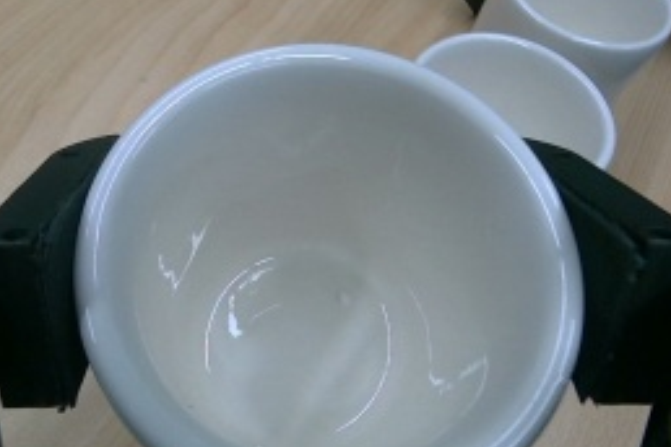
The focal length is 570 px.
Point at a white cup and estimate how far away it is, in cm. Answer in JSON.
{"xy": [334, 313], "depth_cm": 10.3}
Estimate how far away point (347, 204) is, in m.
0.104
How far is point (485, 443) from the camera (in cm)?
7.1
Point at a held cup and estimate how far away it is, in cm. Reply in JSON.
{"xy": [534, 92], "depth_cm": 18.6}
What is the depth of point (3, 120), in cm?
23.6
